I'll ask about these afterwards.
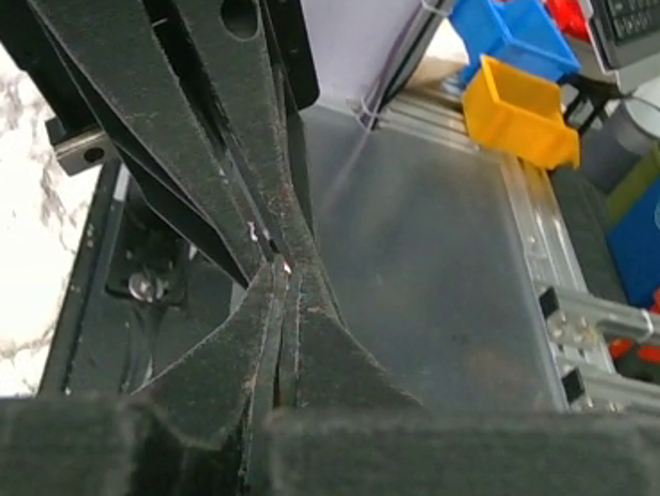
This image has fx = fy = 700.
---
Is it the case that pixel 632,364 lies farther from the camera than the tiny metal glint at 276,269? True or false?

true

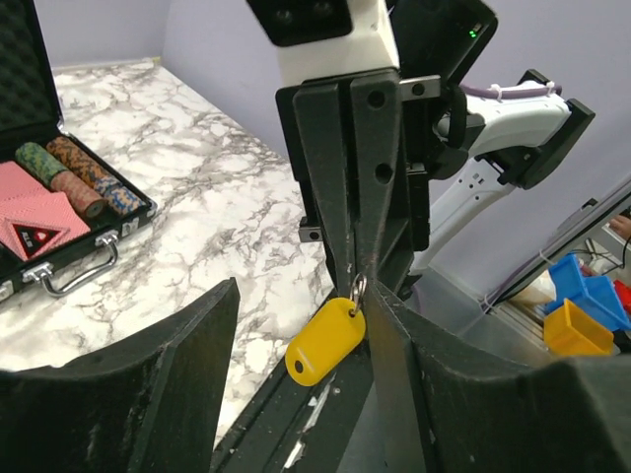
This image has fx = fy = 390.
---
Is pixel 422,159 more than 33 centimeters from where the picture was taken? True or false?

false

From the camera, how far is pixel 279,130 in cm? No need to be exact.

96

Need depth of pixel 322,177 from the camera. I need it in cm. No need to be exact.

18

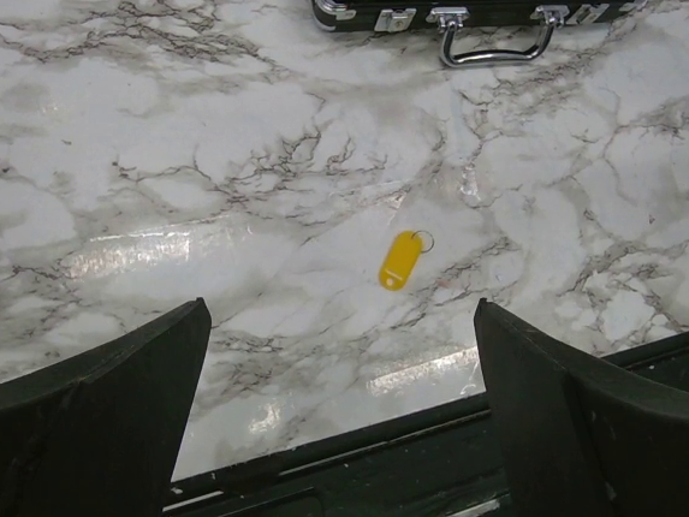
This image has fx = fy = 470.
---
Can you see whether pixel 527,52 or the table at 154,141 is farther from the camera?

pixel 527,52

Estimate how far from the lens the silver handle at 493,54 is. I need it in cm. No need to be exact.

39

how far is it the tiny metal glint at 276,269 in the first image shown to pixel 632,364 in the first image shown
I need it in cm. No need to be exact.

86

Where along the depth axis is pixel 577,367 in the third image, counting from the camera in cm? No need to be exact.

9

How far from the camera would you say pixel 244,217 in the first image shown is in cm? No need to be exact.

15

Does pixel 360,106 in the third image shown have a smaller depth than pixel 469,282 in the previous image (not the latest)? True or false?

true

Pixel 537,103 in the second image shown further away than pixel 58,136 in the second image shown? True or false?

false

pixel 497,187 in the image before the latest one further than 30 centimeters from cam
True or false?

true

